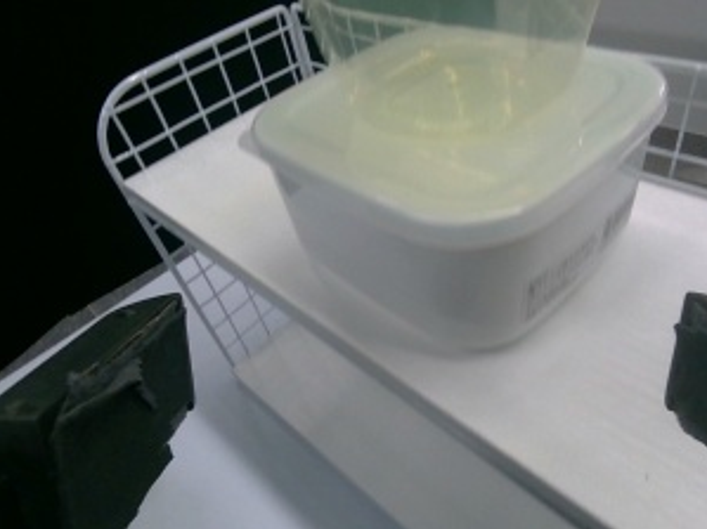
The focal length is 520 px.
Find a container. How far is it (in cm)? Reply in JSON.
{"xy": [459, 218], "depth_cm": 13.3}
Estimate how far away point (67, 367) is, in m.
0.07
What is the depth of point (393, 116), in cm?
17.2
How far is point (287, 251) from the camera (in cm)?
23.3
